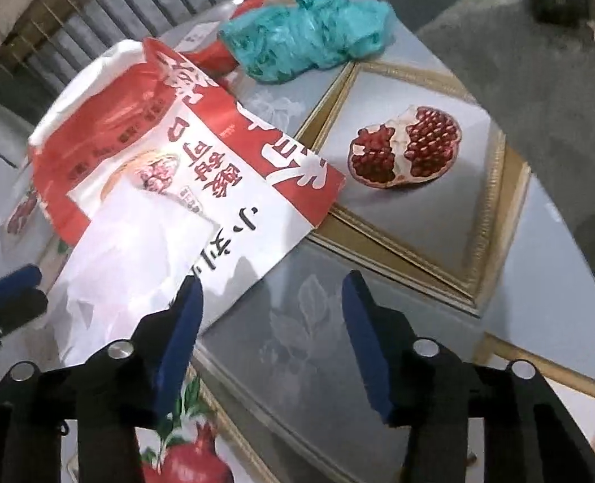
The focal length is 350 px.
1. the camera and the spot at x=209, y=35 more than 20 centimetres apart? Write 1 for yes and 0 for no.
1
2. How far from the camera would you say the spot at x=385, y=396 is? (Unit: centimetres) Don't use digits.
Seven centimetres
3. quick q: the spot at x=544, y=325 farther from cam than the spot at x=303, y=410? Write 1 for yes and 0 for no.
0
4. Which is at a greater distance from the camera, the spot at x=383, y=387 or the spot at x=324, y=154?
The spot at x=324, y=154
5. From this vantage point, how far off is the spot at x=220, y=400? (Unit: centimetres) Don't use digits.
Fourteen centimetres
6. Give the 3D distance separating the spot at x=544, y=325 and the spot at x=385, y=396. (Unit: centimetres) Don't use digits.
Eight centimetres
